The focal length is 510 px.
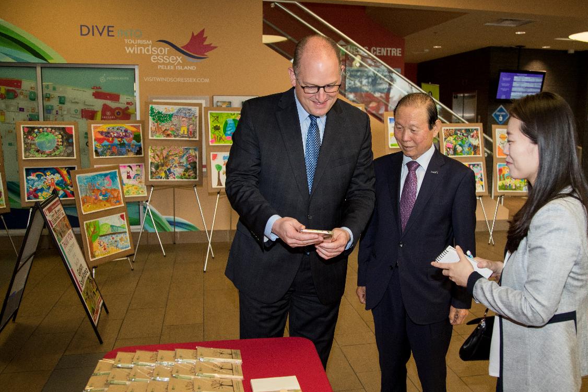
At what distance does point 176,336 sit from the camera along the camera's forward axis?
414 centimetres

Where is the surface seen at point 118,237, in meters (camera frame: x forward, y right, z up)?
(5.56, -1.90, -0.45)

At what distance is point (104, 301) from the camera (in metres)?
4.97

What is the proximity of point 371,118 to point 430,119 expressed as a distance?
5456mm

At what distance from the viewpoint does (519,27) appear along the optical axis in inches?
387

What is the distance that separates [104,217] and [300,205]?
12.6 ft

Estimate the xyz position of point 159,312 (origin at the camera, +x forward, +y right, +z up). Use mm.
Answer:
(4654, -1230, -1065)

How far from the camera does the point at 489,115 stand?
1292 cm

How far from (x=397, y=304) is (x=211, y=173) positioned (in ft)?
13.6

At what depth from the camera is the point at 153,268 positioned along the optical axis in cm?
603

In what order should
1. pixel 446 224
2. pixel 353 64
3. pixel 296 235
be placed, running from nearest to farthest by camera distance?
pixel 296 235 < pixel 446 224 < pixel 353 64

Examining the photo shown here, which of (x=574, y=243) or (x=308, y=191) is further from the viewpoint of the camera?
(x=308, y=191)

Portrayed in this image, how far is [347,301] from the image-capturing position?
5.05 meters

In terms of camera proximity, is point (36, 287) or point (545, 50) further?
point (545, 50)

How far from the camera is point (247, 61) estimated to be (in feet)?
23.1

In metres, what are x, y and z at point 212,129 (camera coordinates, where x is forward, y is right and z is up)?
(6.32, -1.01, 0.81)

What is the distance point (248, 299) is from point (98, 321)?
267 cm

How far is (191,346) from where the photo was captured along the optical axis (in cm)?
186

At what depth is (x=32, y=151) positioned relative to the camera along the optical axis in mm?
6197

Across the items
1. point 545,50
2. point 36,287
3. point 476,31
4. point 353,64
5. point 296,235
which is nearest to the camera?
point 296,235

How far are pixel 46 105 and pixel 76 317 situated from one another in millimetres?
3438

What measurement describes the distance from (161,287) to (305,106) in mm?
3727
